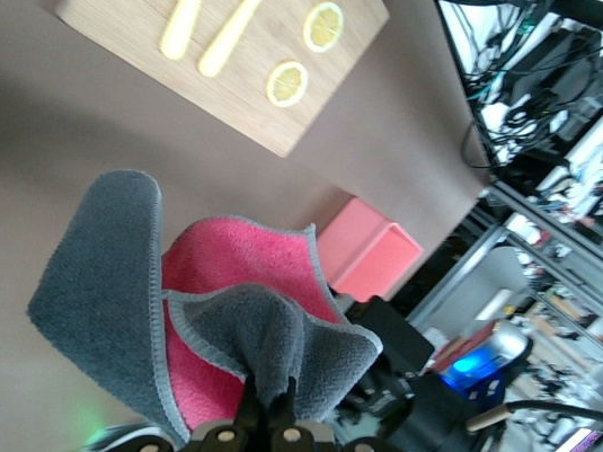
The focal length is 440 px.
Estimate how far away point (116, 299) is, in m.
0.158
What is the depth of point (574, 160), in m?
1.919
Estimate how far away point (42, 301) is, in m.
0.158
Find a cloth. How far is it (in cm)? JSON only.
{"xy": [169, 330], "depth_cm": 16.0}
